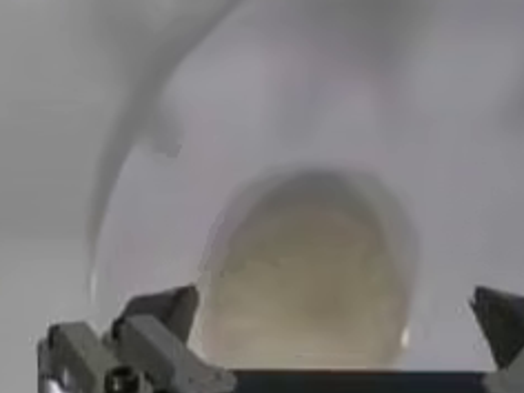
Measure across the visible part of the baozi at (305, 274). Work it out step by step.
Physical size ≈ 7.8 cm
Opposite edges: (214, 274), (409, 274)
Size in the image = 409 - 214 = 195 px
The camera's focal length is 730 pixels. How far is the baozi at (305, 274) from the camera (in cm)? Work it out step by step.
Depth = focal length × physical size / size in the image = 730 × 7.8 / 195 = 29.2 cm
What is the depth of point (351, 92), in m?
0.288
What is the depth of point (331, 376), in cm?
16.7
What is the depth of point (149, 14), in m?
0.284
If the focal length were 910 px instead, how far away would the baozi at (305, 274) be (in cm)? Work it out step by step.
Depth = focal length × physical size / size in the image = 910 × 7.8 / 195 = 36.4 cm
